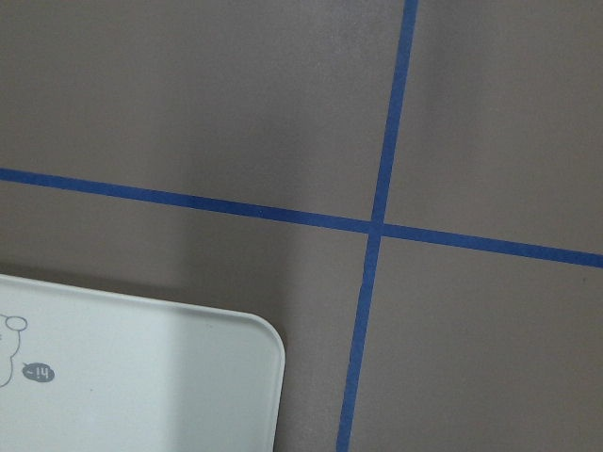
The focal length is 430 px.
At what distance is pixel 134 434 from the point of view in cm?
35.8

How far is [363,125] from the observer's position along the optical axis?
34.0 centimetres

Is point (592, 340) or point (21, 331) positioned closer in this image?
point (592, 340)

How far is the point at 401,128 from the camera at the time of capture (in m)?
0.338

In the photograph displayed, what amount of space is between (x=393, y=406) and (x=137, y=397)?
8.21 inches

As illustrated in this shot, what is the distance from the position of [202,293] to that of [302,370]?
10.3cm

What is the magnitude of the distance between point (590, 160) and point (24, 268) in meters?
0.460

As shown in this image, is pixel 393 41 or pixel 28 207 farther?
pixel 28 207

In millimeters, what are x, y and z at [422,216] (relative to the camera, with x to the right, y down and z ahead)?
(94, -7, 340)

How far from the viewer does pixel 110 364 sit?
357 mm

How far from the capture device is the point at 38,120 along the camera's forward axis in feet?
1.164

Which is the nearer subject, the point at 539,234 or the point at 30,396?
the point at 539,234

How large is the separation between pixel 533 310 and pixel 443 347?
76 millimetres

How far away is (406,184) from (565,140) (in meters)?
0.124

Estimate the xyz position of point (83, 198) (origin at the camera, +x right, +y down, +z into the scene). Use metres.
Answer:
(-0.179, -0.021, 0.355)

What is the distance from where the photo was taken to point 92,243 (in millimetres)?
356

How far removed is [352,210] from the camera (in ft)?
1.125

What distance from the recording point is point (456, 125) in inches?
13.20

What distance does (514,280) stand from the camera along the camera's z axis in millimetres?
338

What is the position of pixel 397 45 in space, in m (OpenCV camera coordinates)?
(0.074, -0.138, 0.336)

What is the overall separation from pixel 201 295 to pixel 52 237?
13.3cm
